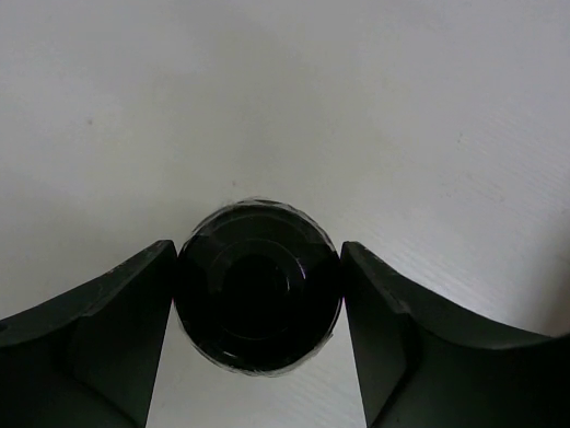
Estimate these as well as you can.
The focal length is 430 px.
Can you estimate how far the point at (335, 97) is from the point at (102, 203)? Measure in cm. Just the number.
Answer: 15.9
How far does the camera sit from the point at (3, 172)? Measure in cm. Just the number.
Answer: 25.2
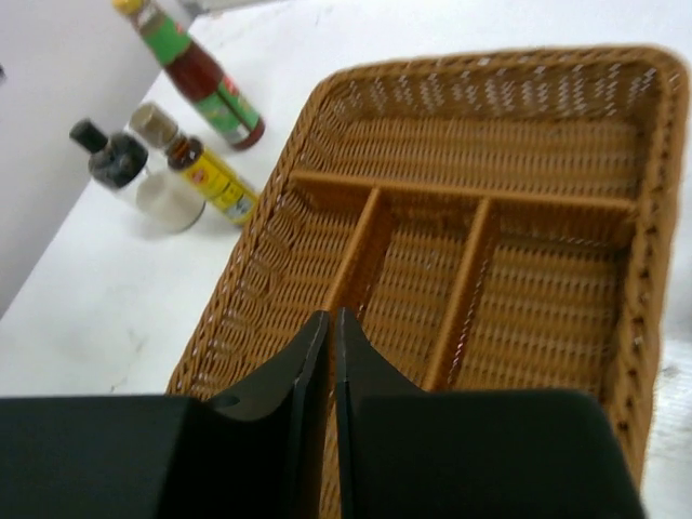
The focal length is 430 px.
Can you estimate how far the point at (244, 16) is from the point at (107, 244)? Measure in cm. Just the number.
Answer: 41.3
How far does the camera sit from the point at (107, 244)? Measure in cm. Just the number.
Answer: 54.4
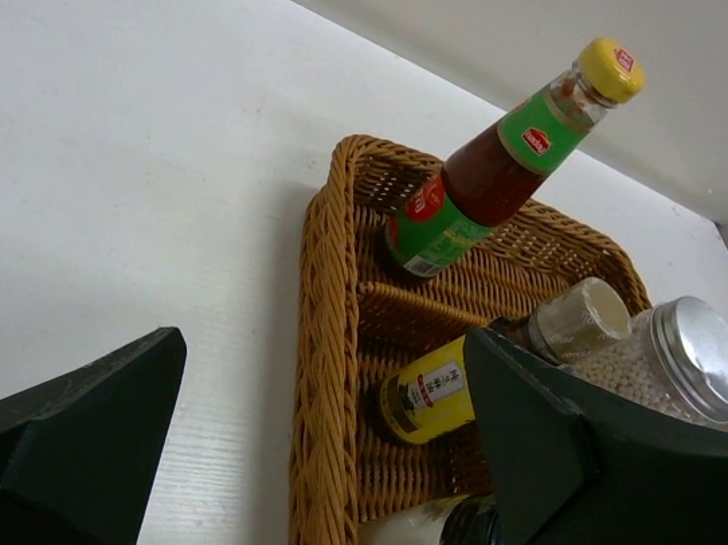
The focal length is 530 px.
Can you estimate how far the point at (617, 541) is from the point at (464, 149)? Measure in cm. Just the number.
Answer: 27.1
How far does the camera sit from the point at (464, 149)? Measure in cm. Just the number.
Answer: 31.5
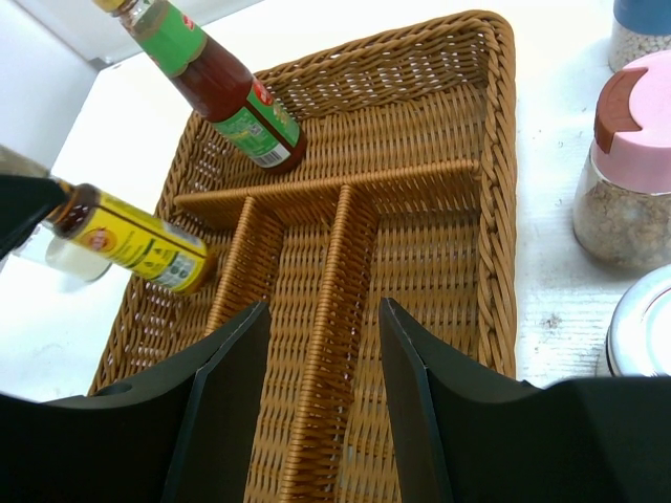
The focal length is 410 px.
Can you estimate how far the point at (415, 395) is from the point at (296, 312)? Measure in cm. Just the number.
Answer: 24.3
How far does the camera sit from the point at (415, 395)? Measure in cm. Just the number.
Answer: 7.9
